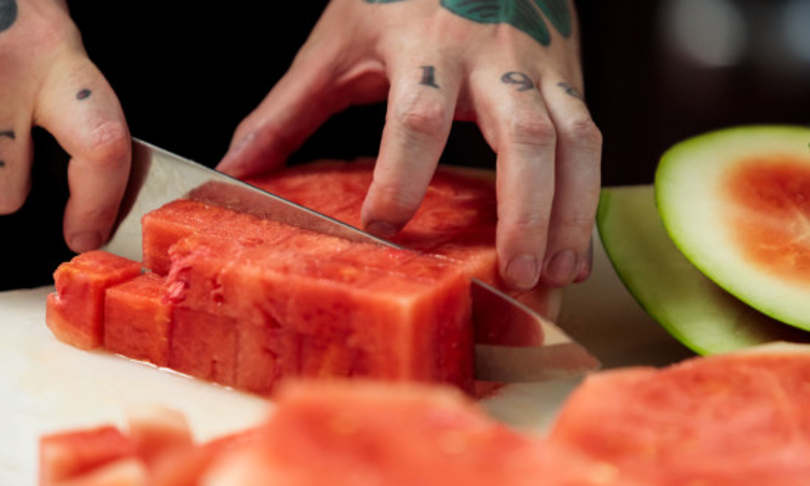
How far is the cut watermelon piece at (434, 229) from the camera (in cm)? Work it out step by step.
Endpoints: (251, 179), (556, 316)
True span ≈ 11.4 cm
Span in the image = sqrt((556 - 251)^2 + (316 - 179)^2) = 334 px
Focal length ≈ 1700 px
Depth = focal length * true span / span in the image = 1700 * 11.4 / 334 = 58.0 cm
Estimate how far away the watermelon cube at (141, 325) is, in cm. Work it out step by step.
Endpoints: (146, 272), (146, 362)
True span ≈ 2.9 cm
Span in the image = 362 - 272 = 90 px
Depth = focal length * true span / span in the image = 1700 * 2.9 / 90 = 54.8 cm
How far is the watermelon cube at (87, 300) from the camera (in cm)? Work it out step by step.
Endpoints: (109, 252), (60, 340)
True span ≈ 3.3 cm
Span in the image = sqrt((109 - 60)^2 + (340 - 252)^2) = 101 px
Depth = focal length * true span / span in the image = 1700 * 3.3 / 101 = 55.5 cm
